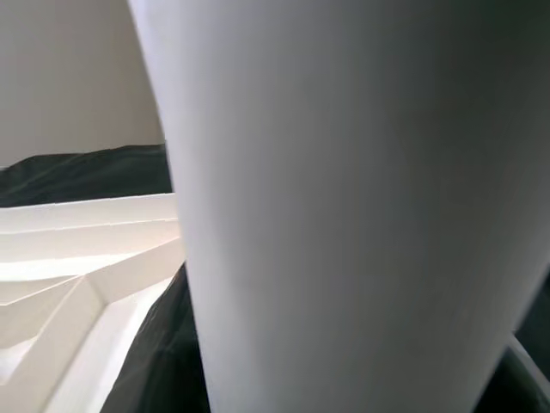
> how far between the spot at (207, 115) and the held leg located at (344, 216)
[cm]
2.3 centimetres
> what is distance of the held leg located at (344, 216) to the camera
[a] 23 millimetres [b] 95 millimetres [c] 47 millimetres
c
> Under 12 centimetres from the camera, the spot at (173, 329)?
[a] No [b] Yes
b
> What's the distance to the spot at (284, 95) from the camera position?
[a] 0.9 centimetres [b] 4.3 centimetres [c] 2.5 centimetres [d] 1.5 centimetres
b
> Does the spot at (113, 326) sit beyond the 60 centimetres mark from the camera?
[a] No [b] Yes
a
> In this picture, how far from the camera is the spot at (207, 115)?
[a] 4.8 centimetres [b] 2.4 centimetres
a
